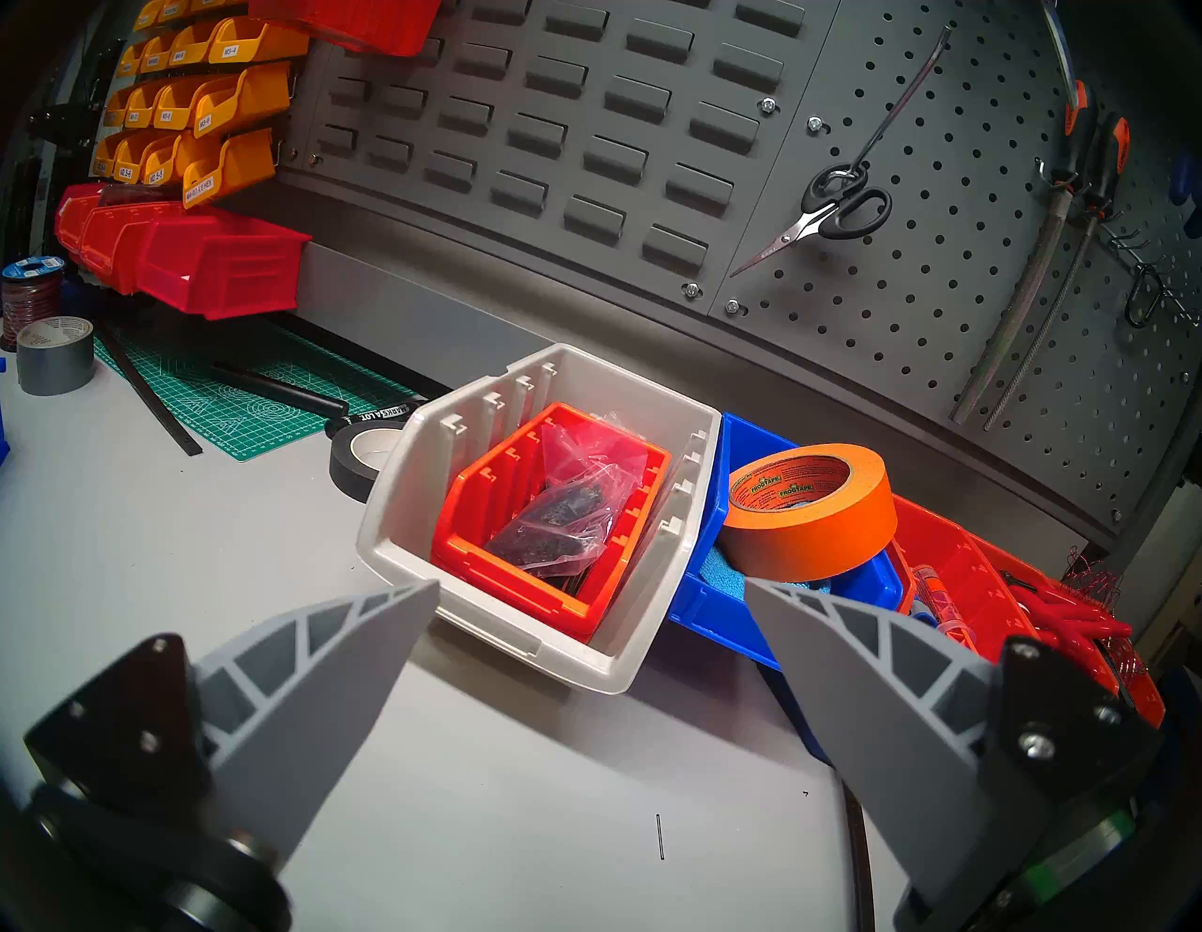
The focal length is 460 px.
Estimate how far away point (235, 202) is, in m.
0.475
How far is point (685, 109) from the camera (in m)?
0.324
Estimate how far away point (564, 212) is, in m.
0.379
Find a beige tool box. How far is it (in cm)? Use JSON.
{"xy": [521, 640], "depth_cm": 21.2}
